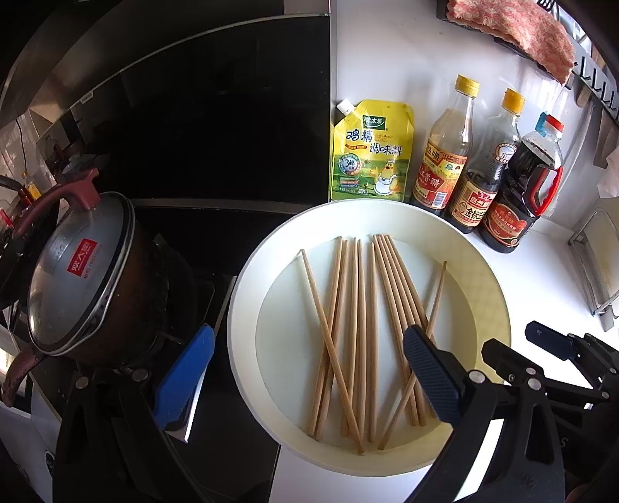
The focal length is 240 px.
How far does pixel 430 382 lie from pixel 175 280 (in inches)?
10.54

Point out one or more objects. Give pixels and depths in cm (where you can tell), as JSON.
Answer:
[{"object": "lidded pot", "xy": [77, 271]}, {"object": "yellow seasoning pouch", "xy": [369, 154], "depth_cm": 33.7}, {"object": "round white plate", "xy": [247, 309], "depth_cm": 22.9}, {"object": "wire rack", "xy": [596, 271]}]

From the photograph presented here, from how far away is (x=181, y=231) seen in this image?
1.201 feet

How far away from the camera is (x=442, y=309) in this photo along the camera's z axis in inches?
9.84

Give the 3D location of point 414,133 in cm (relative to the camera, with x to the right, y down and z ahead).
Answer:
(16.6, -19.6, 30.7)

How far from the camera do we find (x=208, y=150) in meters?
0.309

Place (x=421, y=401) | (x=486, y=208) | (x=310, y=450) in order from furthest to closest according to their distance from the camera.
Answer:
(x=486, y=208) → (x=421, y=401) → (x=310, y=450)

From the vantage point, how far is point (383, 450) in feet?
0.537

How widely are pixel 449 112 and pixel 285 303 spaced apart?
324 millimetres

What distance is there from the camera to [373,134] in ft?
1.046

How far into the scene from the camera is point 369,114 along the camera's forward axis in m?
0.300

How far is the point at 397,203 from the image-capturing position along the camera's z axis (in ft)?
0.890

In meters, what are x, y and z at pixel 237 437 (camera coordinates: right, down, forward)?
(-0.077, 0.192, 0.194)

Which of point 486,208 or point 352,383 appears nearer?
point 352,383

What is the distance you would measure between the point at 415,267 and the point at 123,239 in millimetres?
322

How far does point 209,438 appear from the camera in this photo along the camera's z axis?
0.625 ft

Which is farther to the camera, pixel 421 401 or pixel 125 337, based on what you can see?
pixel 421 401

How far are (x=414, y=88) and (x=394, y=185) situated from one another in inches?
6.54
